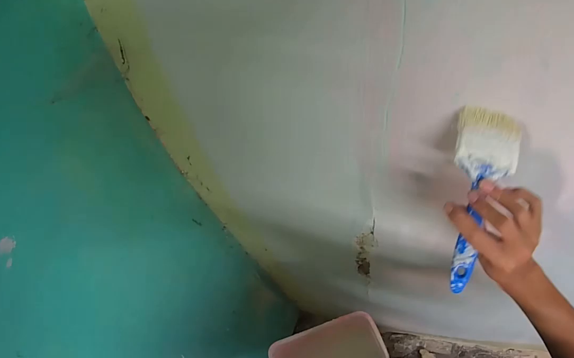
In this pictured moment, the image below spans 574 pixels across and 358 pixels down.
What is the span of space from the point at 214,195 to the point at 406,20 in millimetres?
530

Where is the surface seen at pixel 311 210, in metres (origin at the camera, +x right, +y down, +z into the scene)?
(0.044, 0.058, 0.593)

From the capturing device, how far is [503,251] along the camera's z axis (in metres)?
0.244

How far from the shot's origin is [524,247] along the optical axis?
0.236m

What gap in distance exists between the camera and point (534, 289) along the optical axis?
27.1 cm

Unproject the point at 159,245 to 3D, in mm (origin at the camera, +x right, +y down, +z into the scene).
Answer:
(-252, 118, 590)

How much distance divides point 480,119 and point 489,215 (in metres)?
0.095

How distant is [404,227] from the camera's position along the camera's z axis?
0.506 metres

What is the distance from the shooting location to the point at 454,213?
0.916 feet

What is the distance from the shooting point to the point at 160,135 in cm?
54.6

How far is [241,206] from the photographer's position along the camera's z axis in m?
0.686

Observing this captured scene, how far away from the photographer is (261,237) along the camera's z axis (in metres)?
0.795

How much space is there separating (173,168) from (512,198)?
0.557 meters

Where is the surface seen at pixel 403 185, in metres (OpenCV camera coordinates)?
(0.157, 0.008, 0.421)

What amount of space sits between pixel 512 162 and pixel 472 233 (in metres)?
0.081

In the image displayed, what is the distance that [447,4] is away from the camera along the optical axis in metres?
0.210
